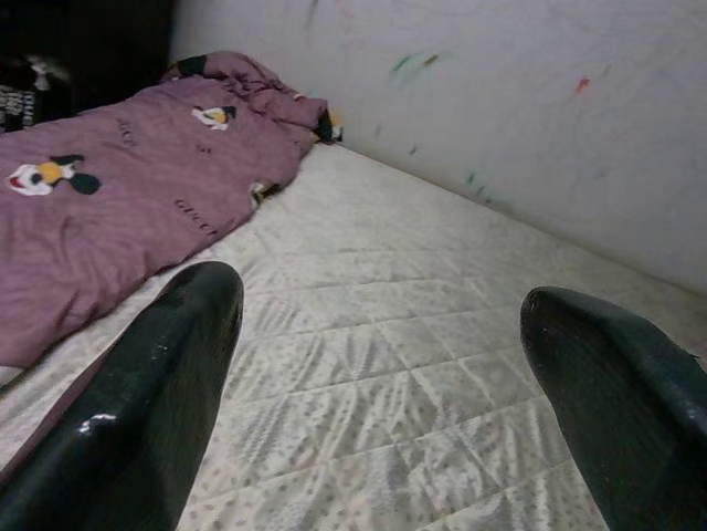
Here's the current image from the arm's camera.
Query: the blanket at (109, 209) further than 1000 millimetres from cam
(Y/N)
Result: N
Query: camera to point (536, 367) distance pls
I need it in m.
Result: about 0.098 metres
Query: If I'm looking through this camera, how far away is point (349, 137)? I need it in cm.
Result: about 129.2 centimetres
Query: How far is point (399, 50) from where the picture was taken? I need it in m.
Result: about 1.165 metres
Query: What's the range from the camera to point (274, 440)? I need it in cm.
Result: about 47.2 centimetres
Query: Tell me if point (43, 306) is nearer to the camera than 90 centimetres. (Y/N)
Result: Y
